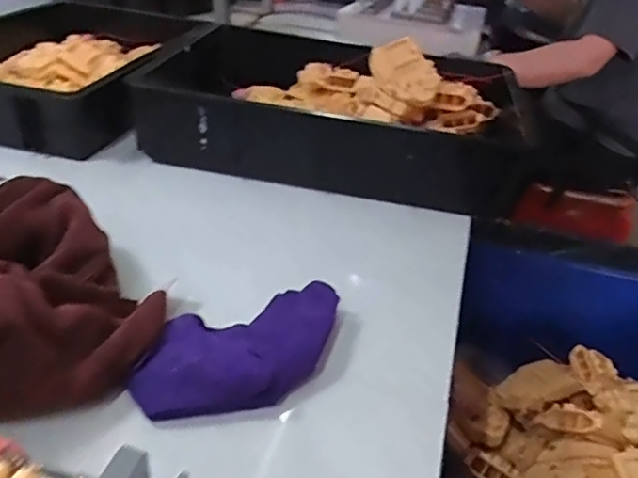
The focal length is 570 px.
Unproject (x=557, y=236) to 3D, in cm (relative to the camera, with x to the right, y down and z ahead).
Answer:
(54.2, -0.5, 128.6)

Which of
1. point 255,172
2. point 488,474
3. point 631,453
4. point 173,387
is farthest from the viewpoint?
point 255,172

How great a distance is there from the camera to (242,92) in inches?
34.16

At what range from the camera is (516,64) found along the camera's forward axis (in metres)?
1.069

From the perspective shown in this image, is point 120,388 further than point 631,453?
No

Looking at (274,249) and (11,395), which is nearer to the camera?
(11,395)

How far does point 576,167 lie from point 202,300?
1124mm

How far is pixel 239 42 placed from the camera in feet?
3.107

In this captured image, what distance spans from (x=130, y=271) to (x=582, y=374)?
22.12 inches

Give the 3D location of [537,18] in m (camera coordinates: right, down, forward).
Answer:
(0.629, -0.635, 1.629)

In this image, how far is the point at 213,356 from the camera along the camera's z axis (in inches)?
16.47

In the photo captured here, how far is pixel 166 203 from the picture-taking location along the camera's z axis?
65.0 cm

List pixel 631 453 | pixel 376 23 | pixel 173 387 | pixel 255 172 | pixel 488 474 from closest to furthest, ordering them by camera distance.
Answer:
pixel 173 387 → pixel 631 453 → pixel 488 474 → pixel 255 172 → pixel 376 23

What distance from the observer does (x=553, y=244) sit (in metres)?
1.299

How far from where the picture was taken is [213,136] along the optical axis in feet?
2.283

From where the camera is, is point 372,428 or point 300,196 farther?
point 300,196

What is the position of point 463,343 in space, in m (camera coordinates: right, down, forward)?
(0.208, 0.151, 0.815)

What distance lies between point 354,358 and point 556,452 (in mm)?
302

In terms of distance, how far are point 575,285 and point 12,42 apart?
3.332 feet

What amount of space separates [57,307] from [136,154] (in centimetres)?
36.1

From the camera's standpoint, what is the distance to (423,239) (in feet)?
2.063

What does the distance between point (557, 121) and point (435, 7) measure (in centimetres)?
38.6

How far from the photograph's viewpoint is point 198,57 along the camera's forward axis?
0.836 metres
